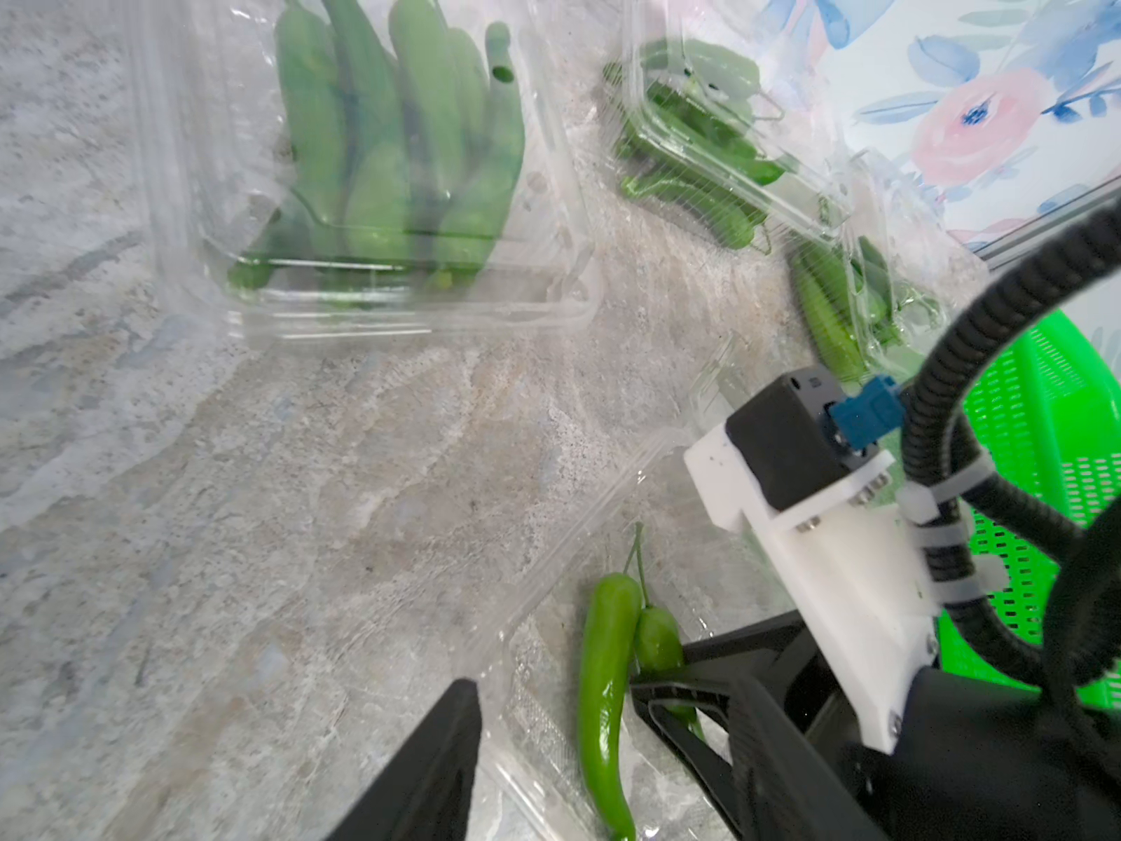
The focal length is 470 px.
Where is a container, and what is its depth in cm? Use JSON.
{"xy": [221, 182], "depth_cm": 17.7}
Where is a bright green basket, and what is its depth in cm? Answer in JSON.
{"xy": [1025, 401], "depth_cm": 33.5}
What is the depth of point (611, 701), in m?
0.187
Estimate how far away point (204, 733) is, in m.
0.138
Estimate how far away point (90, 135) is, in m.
0.160
